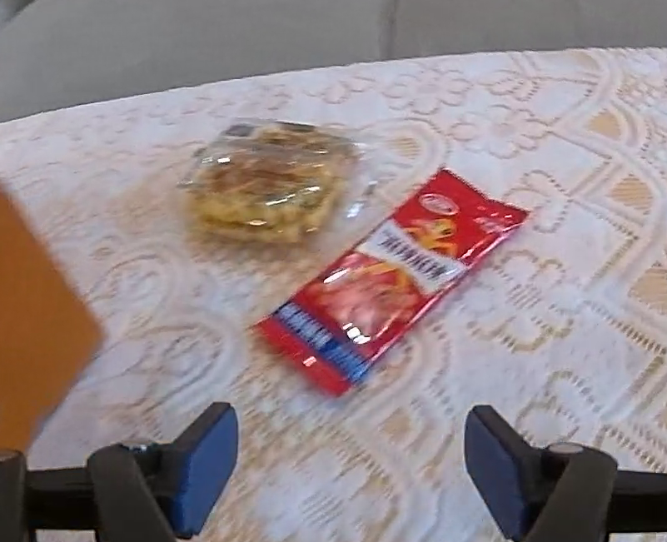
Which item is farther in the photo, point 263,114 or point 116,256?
point 263,114

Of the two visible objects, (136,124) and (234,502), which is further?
(136,124)

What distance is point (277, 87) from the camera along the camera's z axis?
47.1 cm

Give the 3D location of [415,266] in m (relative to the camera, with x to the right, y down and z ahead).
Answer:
(0.039, -0.002, 0.299)

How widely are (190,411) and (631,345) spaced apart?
0.20 metres

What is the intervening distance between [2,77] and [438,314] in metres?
0.67

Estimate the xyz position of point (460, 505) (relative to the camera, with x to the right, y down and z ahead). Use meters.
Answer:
(0.048, 0.090, 0.223)

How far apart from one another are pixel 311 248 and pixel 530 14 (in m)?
0.32

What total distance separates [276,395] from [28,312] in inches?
4.95

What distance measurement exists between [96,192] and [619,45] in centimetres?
41.9

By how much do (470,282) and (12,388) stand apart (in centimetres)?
22.9

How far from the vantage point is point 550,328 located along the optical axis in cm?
26.9

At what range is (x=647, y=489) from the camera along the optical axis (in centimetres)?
8.2

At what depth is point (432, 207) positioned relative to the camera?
0.32m

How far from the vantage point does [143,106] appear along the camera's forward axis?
1.660ft

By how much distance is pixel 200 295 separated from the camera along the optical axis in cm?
33.2

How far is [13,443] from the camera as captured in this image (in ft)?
0.90

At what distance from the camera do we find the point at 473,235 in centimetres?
30.4

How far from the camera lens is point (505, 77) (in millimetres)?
416

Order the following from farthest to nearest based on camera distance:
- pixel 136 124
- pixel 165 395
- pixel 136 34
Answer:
1. pixel 136 34
2. pixel 136 124
3. pixel 165 395

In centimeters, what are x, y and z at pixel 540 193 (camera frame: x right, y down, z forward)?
(11.4, -4.3, 33.0)

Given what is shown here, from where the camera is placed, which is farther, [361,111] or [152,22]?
[152,22]

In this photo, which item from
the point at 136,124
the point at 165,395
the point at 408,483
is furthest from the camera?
the point at 136,124
